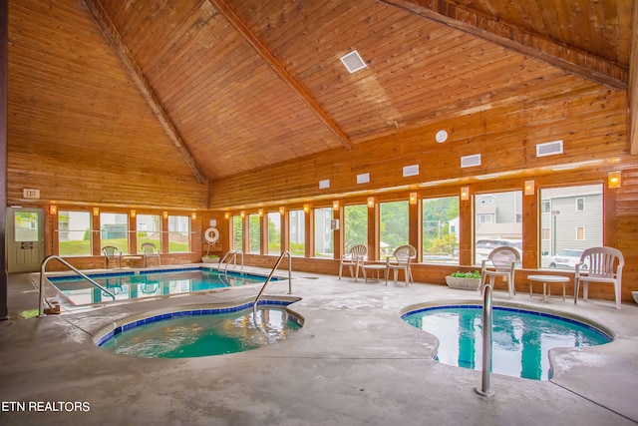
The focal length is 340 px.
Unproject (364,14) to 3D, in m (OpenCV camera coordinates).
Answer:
(0.75, -3.26, 5.66)

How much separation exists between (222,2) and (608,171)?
756cm

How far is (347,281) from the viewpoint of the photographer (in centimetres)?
845

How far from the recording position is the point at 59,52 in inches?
311

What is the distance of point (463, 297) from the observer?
618cm

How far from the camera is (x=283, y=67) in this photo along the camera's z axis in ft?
24.4

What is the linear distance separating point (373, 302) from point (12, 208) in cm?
1174

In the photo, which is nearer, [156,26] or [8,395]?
[8,395]

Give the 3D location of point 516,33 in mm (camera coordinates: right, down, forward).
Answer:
(2939, -2665, 5117)

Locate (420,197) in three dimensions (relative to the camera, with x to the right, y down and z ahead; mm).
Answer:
(2487, -392, 8469)

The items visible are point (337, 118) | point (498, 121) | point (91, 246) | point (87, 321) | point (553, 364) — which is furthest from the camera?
point (91, 246)

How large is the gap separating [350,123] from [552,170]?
4276mm

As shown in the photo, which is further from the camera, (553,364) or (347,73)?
(347,73)

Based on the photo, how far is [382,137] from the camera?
26.9ft

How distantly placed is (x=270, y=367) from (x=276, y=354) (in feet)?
0.99

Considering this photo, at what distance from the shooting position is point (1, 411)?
7.30ft

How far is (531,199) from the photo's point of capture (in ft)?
22.5

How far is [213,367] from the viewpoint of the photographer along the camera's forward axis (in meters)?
2.96

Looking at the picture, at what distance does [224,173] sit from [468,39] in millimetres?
9682

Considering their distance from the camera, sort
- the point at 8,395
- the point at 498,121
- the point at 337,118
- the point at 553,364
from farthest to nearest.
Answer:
the point at 337,118 → the point at 498,121 → the point at 553,364 → the point at 8,395

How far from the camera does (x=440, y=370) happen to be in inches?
113

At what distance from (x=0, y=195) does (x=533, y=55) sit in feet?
25.3

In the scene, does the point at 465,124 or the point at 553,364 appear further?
the point at 465,124
